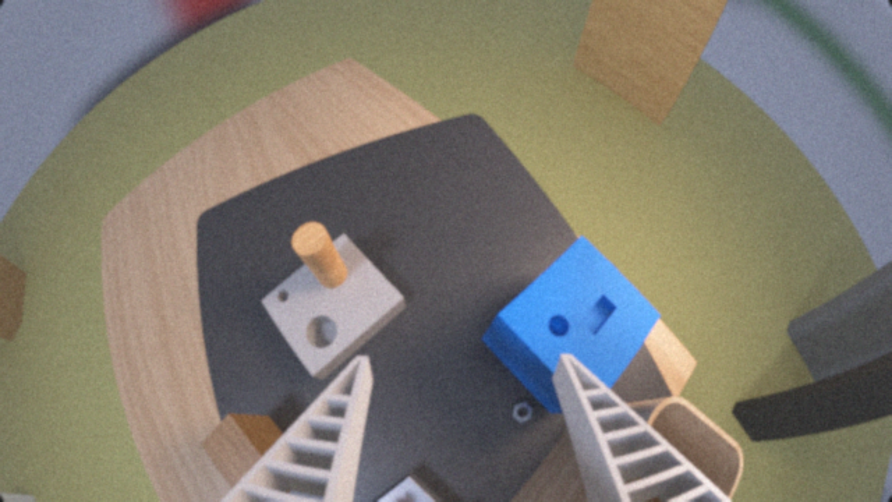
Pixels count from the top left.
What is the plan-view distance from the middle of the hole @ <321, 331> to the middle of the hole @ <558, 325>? roughly 18.4 cm
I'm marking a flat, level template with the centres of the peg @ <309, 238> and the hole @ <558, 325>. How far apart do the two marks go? roughly 19.1 cm
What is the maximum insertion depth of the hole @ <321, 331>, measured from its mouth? roughly 2.1 cm
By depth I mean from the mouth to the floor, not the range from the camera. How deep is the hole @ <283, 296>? roughly 1.1 cm
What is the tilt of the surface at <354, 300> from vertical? roughly 90 deg
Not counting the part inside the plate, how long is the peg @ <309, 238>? roughly 6.5 cm
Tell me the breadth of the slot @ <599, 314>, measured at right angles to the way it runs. roughly 1.6 cm
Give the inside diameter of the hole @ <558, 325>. roughly 1.6 cm
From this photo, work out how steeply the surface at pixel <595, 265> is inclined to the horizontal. roughly 0 deg
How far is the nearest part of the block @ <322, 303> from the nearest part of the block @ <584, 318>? roughly 7.6 cm
